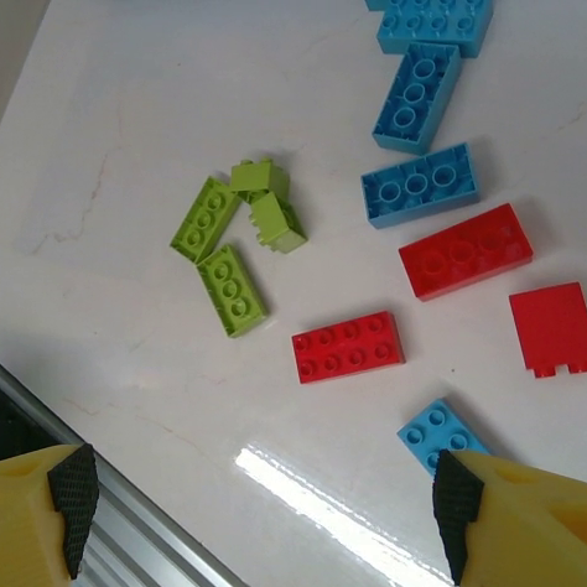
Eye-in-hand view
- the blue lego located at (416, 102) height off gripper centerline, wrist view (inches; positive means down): -1.8
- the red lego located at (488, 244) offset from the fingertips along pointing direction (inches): 7.1
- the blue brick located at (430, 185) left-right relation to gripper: right
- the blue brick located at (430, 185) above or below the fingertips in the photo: above
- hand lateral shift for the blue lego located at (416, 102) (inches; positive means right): 3.6
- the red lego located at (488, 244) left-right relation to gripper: right
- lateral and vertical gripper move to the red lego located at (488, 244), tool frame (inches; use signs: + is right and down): 4.8, 0.8
